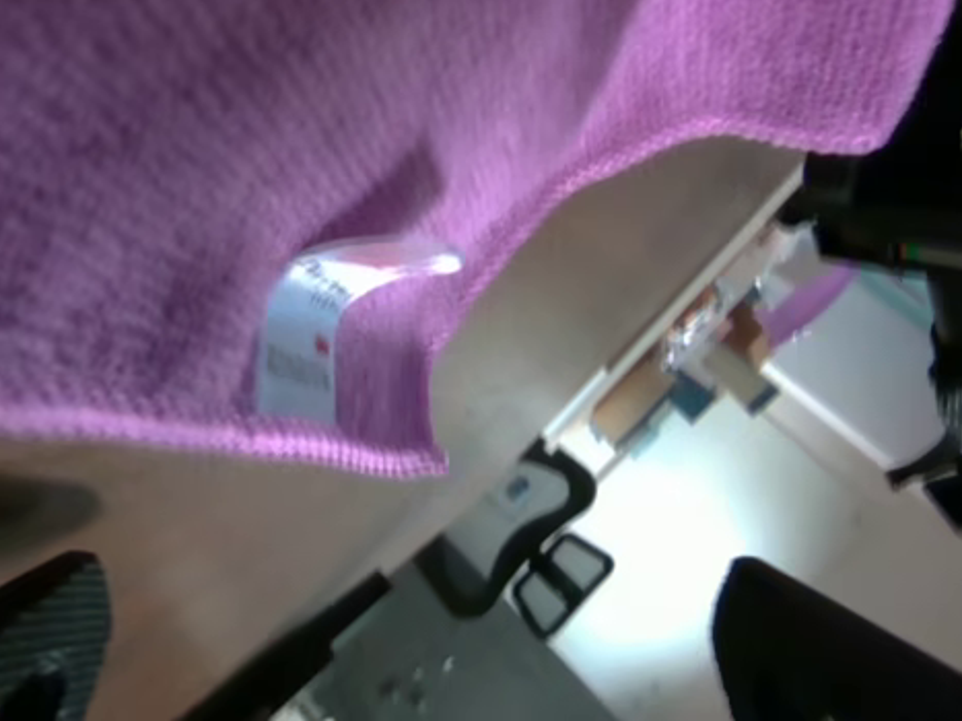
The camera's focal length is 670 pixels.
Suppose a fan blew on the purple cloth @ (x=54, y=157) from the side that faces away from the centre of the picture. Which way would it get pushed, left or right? right
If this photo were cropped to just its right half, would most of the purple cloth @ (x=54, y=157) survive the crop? no
